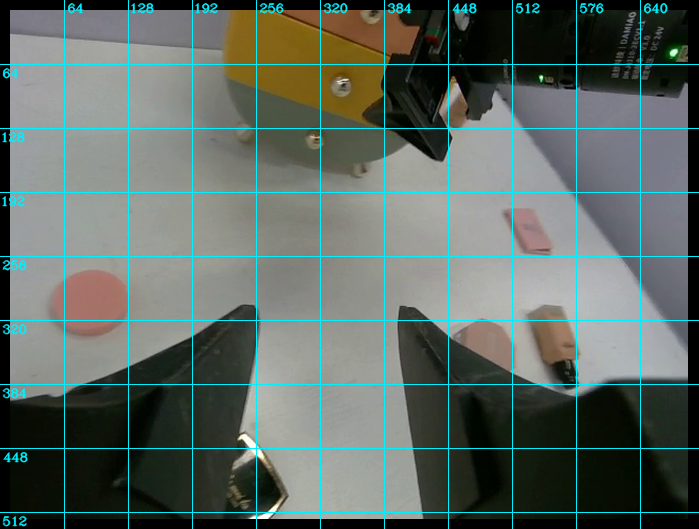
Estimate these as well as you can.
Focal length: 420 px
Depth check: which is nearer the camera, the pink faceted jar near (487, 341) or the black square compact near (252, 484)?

The black square compact

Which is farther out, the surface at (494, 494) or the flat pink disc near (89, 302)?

The flat pink disc near (89, 302)

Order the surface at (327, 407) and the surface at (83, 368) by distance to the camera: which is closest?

The surface at (83, 368)

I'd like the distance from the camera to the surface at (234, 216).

45.3 centimetres

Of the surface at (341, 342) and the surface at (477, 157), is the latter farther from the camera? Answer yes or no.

Yes

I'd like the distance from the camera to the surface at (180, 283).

39.4 centimetres

